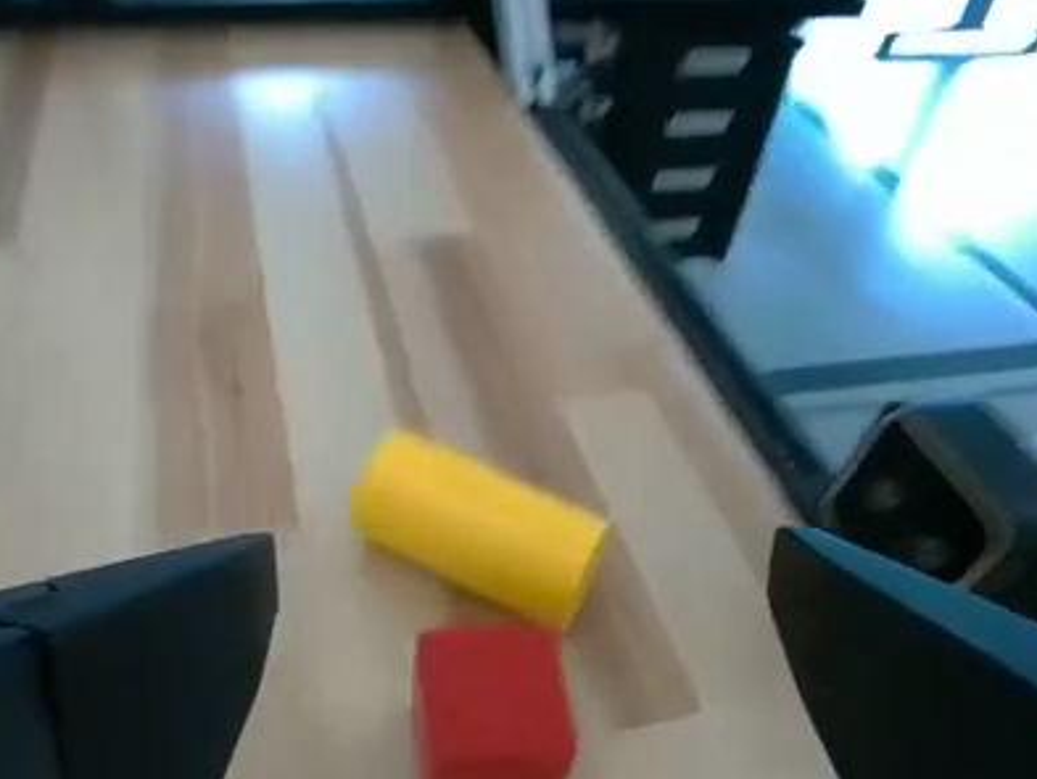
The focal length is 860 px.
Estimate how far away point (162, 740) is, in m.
0.075
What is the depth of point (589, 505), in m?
0.249
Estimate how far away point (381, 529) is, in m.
0.217
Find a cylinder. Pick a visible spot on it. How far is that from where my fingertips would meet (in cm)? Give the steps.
Where the fingertips would meet: pixel (523, 569), depth ≈ 11.0 cm
Cylinder: pixel (478, 529), depth ≈ 20.5 cm
Forward = object depth − fingertip depth = 20.5 − 11.0 = 9.5 cm
Right of the fingertips ≈ -0.2 cm
Down from the fingertips ≈ 0.7 cm
Straight-line distance = √(forward² + right² + down²) = √(9.5² + (-0.2)² + 0.7²) = 9.5 cm
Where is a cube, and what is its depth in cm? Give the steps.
Position in the image: (492, 714)
Edges: (415, 723), (573, 723)
Apparent size = 573 − 415 = 158 px
Actual size ≈ 3.1 cm
Distance from the camera = focal length × actual size ÷ apparent size = 860 × 3.1 ÷ 158 = 16.9 cm
